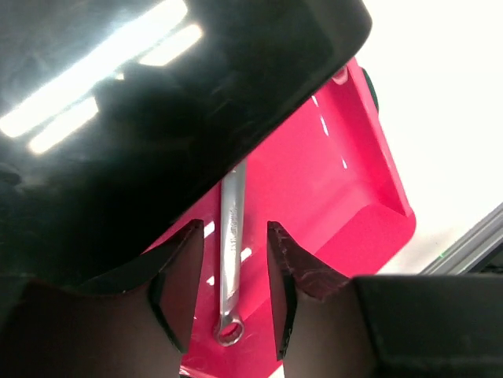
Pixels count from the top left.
### Where does the silver wrench near x=229, y=330 sit laterally compared with the fingertips? Tell me briefly.
0.005 m to the left to line up with the silver wrench near x=229, y=330.

### What distance separates the silver wrench near x=229, y=330 from the camera? Tell me briefly.
0.211 m.

